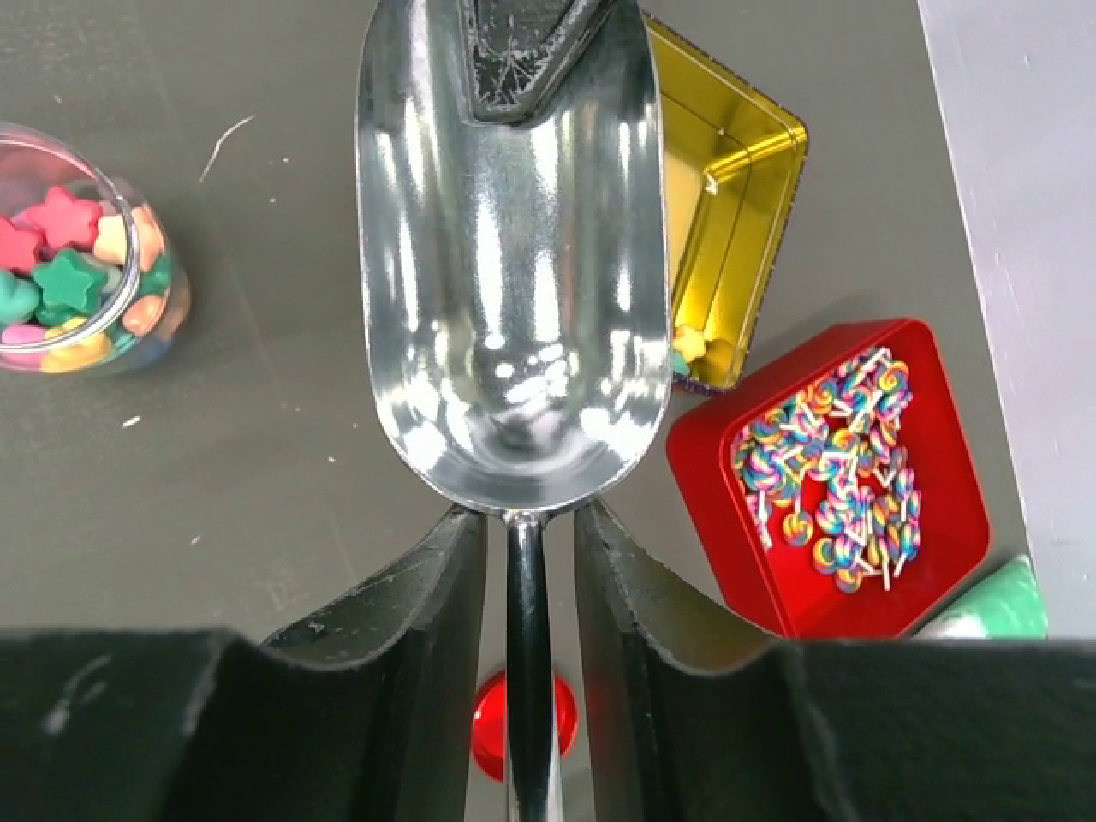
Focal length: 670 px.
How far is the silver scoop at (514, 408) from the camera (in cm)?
12.9
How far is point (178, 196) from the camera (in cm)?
30.9
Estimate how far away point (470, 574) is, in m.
0.109
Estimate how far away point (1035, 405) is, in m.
0.532
